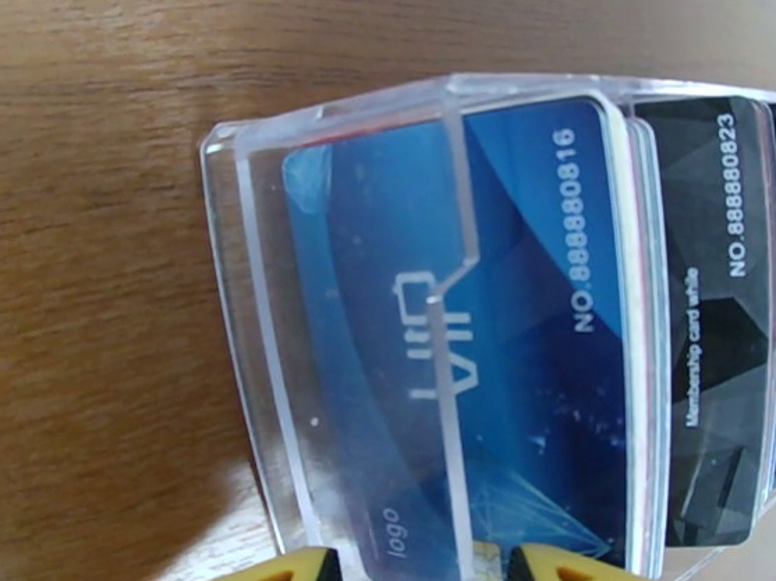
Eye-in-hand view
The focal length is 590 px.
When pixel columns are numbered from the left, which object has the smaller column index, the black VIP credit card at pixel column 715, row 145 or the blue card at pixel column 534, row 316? the blue card
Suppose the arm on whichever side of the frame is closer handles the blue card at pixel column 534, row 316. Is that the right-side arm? yes
